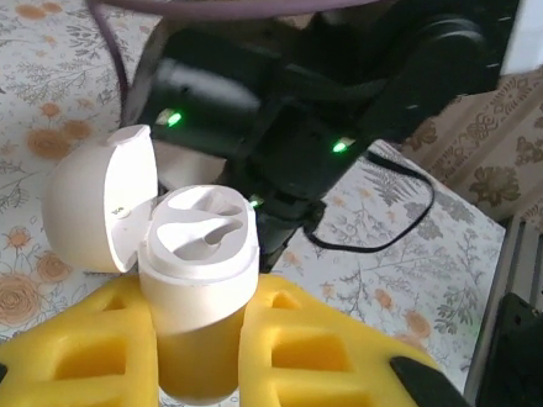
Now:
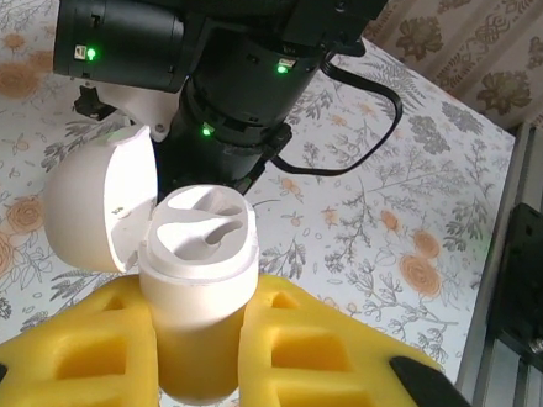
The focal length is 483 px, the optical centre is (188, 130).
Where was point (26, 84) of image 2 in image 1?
[59, 149]
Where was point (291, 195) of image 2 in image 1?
[293, 267]
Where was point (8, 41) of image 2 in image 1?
[45, 109]
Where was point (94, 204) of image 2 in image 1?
moved
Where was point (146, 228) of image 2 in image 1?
moved
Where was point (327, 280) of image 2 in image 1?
hidden
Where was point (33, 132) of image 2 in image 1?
hidden
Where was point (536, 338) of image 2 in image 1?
out of view
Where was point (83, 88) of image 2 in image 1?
hidden
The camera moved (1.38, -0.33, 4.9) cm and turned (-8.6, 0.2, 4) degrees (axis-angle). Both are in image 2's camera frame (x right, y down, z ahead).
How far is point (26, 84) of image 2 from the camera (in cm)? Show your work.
Same point in image 1: (59, 149)
Lens distortion: small
Without the rotation = (59, 149) rotated by (8.6, -0.2, -4) degrees = (56, 85)
Disparity in x = 56 − 26 = 30 px
Pixels from centre = 56 − 188 = -132 px
Depth = (focal length × move right − pixels from centre × move ahead) ÷ disparity = (483 × 1.38 − (-132) × 4.9) ÷ 30 = (666.54 − (-646.8)) ÷ 30 = 1313.34 ÷ 30 = 43.8 cm
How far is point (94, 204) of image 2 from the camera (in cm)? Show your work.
Same point in image 1: it moved, so can't triangulate
Depth ≈ 7.4 cm
